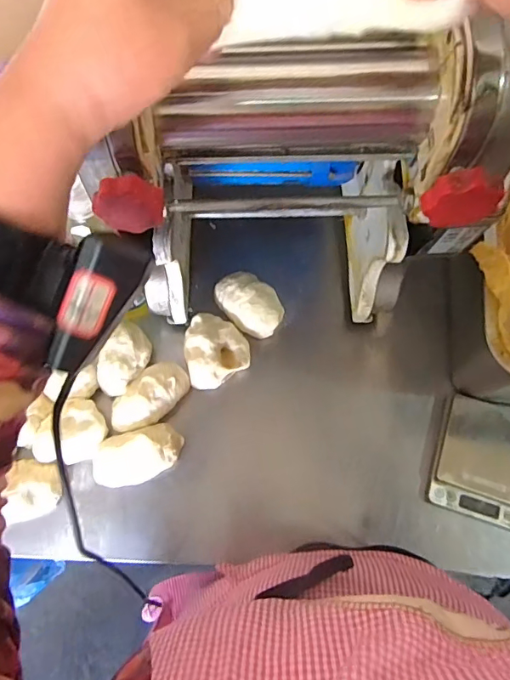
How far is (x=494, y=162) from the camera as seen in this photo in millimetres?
324

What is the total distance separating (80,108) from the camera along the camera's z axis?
0.20m

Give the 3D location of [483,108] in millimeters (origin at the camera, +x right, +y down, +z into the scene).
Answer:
(127, -130, 292)

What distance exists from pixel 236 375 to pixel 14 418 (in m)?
0.39

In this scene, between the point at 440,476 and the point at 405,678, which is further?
the point at 440,476

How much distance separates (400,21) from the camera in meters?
0.26

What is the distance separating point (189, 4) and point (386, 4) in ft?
0.33

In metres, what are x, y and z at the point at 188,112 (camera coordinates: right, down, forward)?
(-0.047, -0.155, 0.336)

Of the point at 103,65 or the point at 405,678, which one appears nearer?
the point at 103,65

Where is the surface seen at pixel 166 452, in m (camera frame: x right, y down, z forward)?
(-0.100, 0.125, 0.528)

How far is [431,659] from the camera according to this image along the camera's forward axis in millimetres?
236

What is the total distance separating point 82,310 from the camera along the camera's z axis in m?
0.22

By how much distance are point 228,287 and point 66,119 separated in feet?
1.33

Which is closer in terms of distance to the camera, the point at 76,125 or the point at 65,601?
the point at 76,125

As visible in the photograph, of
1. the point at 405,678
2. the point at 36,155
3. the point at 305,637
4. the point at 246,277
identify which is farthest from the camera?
the point at 246,277

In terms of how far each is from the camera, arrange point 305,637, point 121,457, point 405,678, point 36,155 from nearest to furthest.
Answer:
point 36,155, point 405,678, point 305,637, point 121,457

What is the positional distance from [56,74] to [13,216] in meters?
0.06

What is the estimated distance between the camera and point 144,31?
0.20 metres

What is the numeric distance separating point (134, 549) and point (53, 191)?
1.409 ft

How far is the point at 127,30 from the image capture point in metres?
0.20

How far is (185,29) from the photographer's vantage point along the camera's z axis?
209 mm

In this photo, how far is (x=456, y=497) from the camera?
54.3 cm

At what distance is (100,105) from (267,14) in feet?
0.36
